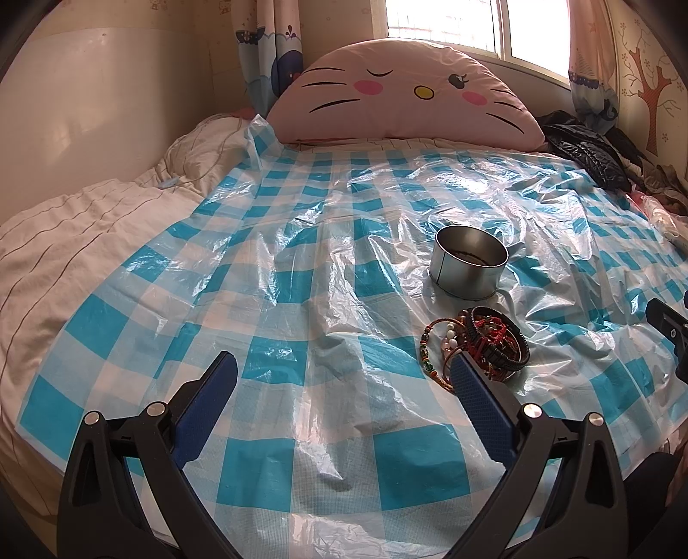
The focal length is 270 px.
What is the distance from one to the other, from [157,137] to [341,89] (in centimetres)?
64.9

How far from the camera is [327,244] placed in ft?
1.202

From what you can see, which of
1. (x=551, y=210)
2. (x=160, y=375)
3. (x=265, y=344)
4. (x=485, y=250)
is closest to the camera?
(x=160, y=375)

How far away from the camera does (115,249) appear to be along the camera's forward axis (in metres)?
0.238

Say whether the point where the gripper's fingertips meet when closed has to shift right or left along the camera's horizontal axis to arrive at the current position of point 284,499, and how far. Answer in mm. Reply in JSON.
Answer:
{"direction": "left", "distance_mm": 36}

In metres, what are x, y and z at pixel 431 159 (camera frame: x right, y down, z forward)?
(0.268, -0.361, 0.700)

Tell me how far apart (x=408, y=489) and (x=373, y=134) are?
971mm

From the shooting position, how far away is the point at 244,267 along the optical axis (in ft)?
1.081

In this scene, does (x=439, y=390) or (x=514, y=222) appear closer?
(x=439, y=390)

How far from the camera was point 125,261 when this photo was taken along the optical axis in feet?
0.792

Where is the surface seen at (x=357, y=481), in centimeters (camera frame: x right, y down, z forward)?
(1.0, 12.8, 13.4)

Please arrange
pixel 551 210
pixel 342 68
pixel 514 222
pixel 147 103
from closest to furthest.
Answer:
pixel 514 222 → pixel 551 210 → pixel 147 103 → pixel 342 68

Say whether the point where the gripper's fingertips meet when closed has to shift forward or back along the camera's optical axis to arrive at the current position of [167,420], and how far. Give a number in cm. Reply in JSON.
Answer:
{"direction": "back", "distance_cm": 7.1}

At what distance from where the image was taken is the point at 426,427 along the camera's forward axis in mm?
151

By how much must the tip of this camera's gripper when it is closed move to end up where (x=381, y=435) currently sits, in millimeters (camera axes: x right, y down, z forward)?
(27, 68, 23)

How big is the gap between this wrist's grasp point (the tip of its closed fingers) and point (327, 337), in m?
0.115

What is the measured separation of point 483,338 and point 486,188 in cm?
44.6

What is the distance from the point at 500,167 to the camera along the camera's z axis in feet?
2.136

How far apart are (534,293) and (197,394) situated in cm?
36.3

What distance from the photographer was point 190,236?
1.165 feet

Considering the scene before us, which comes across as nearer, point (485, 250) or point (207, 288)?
point (207, 288)

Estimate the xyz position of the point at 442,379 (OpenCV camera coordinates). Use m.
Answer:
(0.089, 0.088, 0.213)

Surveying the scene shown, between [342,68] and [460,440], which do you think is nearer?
[460,440]

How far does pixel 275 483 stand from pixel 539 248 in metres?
0.430

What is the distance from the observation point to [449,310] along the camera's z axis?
0.913 ft

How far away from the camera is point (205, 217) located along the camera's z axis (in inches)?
16.57

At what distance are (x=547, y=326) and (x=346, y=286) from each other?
0.809ft
